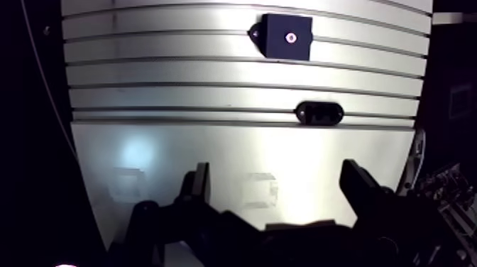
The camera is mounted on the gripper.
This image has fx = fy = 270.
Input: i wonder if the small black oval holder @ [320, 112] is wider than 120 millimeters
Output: No.
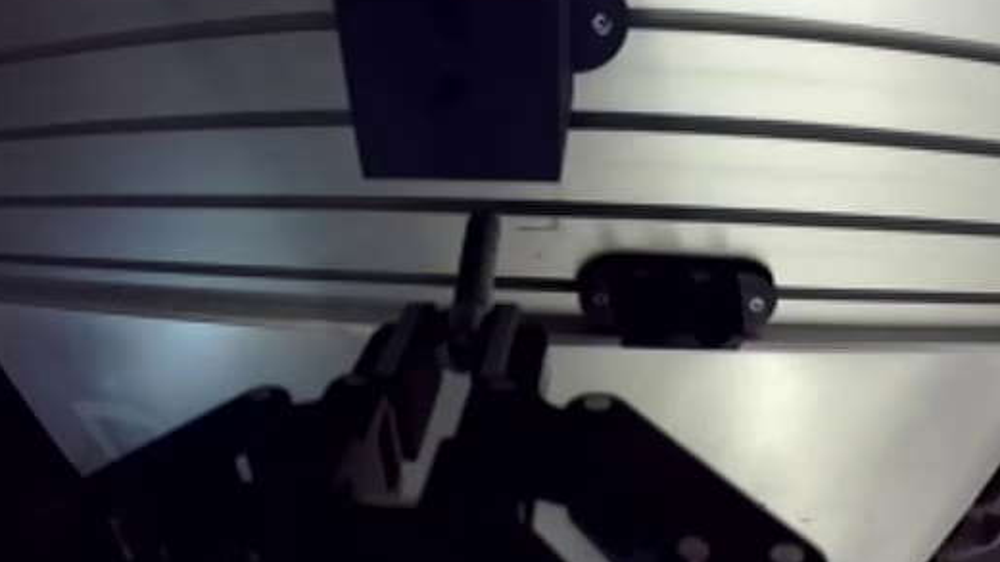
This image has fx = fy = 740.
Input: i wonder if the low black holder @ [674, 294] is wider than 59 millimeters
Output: No.
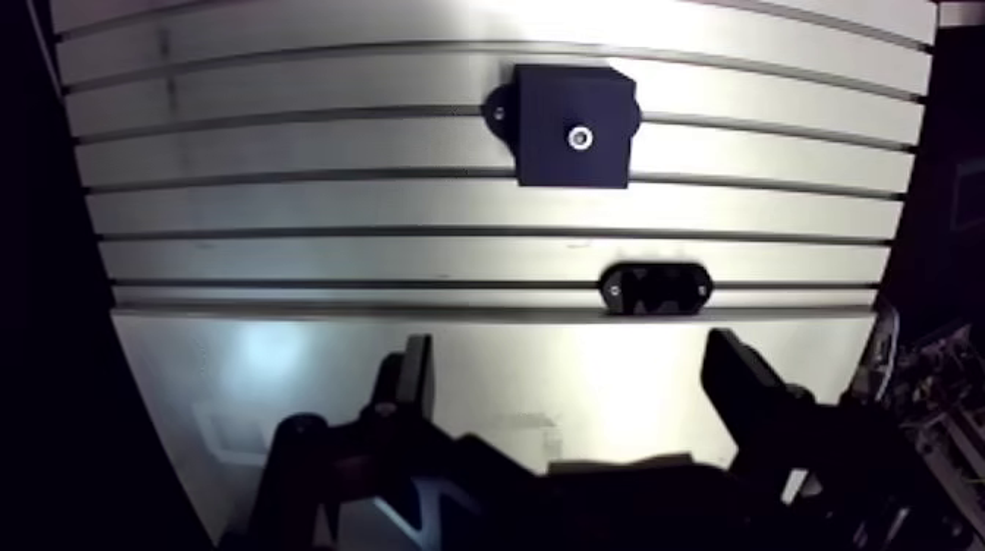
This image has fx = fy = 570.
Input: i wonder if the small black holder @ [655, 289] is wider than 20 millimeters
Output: Yes.
